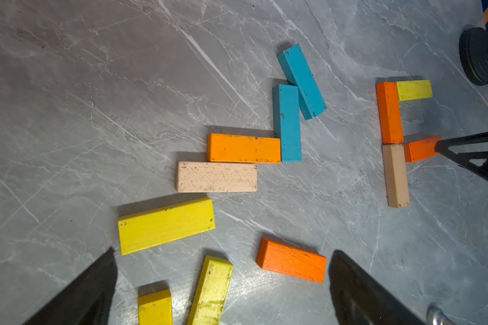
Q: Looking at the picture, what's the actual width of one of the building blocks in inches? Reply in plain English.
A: One of the building blocks measures 1.1 inches across.
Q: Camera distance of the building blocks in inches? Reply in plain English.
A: The estimated depth of the building blocks from the camera is 9.7 inches.
